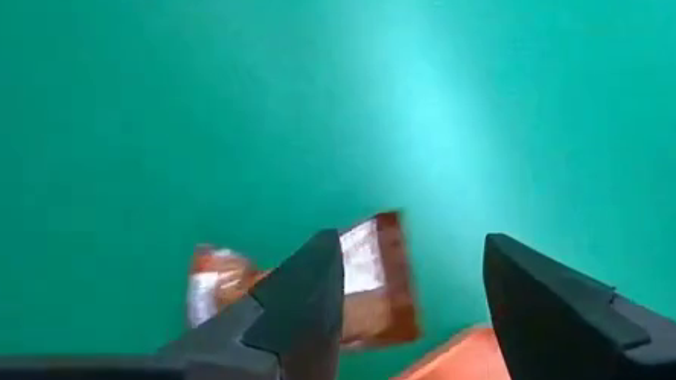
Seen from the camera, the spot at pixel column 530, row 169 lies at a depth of twenty-nine centimetres.
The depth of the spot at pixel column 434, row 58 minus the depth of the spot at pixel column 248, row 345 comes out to twenty-four centimetres.
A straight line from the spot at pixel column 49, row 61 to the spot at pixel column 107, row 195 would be nine centimetres long.
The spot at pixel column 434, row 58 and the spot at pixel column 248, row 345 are twenty-seven centimetres apart.
